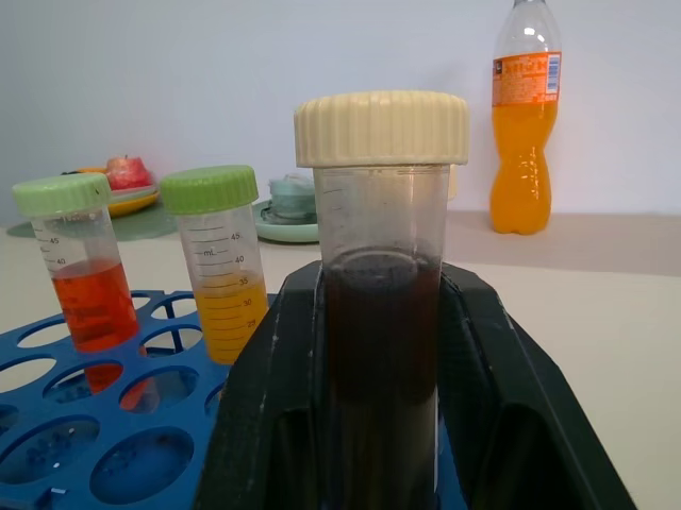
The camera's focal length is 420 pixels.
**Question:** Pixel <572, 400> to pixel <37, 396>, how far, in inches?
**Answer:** About 6.9 in.

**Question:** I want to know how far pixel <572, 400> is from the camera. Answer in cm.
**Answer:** About 6.0 cm.

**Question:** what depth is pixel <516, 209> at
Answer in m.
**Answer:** About 0.436 m.

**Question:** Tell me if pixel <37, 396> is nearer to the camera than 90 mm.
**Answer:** No.

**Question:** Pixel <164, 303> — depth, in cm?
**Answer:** About 22.8 cm.

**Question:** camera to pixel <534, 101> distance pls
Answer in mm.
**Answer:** About 391 mm.

